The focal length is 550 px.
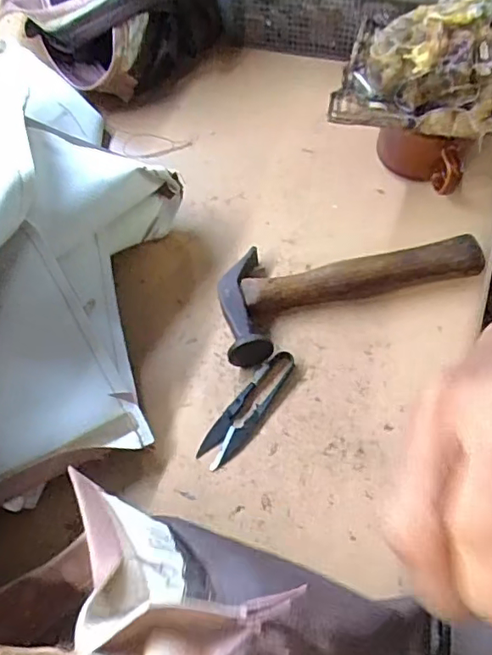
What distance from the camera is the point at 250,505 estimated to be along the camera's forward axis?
0.372 m

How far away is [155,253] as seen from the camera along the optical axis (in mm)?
465

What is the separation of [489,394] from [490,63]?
333mm

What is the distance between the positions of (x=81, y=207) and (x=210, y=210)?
12.9 cm

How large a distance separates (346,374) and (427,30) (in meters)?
0.250

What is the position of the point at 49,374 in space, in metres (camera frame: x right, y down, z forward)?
(-0.133, 0.032, 0.366)

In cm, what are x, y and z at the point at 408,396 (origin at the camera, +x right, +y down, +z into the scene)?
(11.6, 5.1, 40.6)

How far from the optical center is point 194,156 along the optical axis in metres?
0.523

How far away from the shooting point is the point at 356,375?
0.416 metres

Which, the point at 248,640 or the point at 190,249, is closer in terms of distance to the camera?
the point at 248,640

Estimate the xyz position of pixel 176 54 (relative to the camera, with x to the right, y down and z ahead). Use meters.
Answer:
(-0.068, -0.265, 0.543)

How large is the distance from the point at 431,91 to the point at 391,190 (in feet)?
0.295

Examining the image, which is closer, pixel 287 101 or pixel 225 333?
pixel 225 333

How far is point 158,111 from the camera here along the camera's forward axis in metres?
0.544

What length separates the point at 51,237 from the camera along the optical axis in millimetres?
382

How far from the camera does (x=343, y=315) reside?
17.25 inches

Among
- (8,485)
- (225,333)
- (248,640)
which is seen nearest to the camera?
(248,640)

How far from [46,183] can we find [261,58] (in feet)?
0.963

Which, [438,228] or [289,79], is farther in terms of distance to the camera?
[289,79]

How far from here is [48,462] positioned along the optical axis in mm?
351

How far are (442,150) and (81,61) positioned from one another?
36.6 centimetres

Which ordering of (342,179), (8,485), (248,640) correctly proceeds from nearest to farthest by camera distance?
1. (248,640)
2. (8,485)
3. (342,179)

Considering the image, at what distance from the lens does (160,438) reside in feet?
1.279
